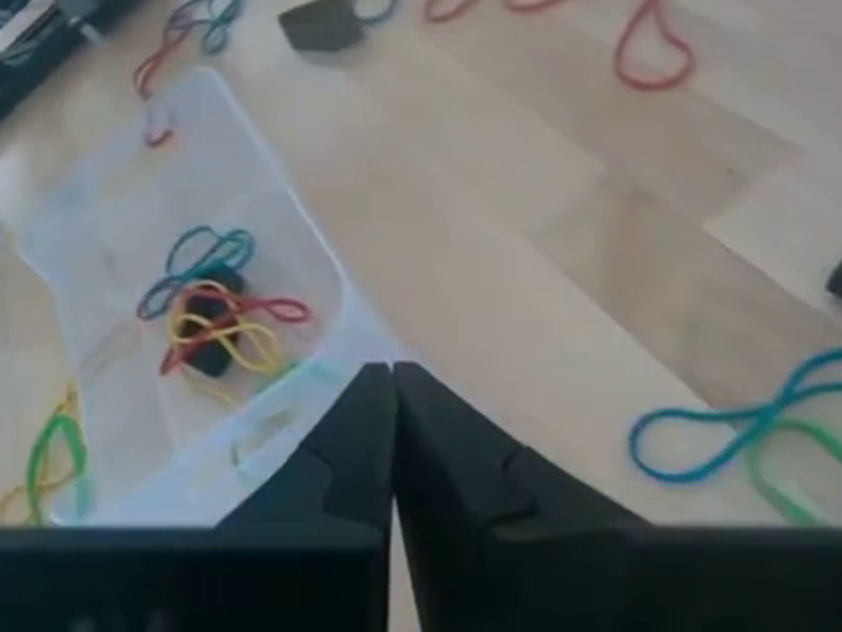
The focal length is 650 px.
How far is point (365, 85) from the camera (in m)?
0.385
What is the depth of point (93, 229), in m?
0.455
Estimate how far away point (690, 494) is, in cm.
20.9
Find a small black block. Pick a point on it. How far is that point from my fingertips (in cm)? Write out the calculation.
Where the fingertips would meet: at (394, 401), depth ≈ 10.9 cm
Small black block: at (319, 23), depth ≈ 40.4 cm
Forward = object depth - fingertip depth = 40.4 - 10.9 = 29.5 cm
Right of the fingertips ≈ -1.8 cm
Down from the fingertips ≈ -18.5 cm
Straight-line distance = √(forward² + right² + down²) = √(29.5² + (-1.8)² + (-18.5)²) = 34.9 cm
